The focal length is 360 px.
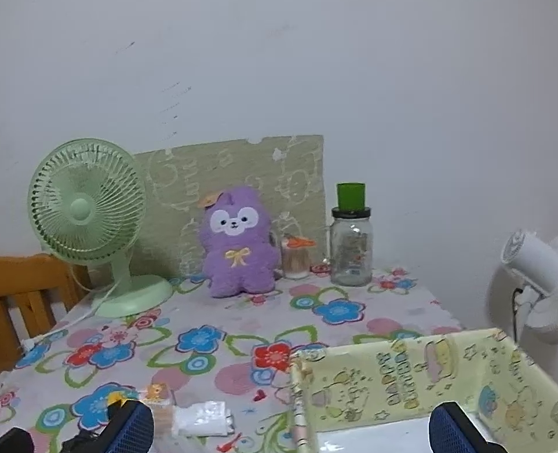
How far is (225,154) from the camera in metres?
0.739

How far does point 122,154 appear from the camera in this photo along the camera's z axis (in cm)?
53.0

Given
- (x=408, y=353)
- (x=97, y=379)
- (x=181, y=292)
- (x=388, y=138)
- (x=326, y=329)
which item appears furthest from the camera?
(x=388, y=138)

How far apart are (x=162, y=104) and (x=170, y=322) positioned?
45.5cm

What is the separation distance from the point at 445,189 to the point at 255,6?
0.589m

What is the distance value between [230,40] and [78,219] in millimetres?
472

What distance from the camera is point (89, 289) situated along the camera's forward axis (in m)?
0.756

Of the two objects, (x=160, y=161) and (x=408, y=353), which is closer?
(x=408, y=353)

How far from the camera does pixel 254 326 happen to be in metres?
0.524

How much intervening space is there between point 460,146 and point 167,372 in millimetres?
758

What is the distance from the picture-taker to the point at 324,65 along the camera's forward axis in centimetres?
70.7

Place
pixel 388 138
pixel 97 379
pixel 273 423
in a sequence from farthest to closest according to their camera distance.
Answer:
pixel 388 138, pixel 97 379, pixel 273 423

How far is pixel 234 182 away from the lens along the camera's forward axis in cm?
75.1

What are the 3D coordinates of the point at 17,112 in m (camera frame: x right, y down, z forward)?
(-0.631, -0.324, 0.677)

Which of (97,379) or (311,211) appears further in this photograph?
(311,211)

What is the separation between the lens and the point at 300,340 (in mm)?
474

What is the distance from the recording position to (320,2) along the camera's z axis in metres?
0.676

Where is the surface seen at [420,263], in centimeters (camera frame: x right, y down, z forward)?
(33.6, 7.7, 79.8)

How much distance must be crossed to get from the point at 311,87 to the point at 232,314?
1.593ft

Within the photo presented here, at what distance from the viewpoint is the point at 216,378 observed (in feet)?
1.300

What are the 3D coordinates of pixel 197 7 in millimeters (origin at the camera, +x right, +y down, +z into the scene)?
(-177, -495, 667)

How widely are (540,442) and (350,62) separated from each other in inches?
29.03

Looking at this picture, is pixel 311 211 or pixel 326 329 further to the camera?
pixel 311 211
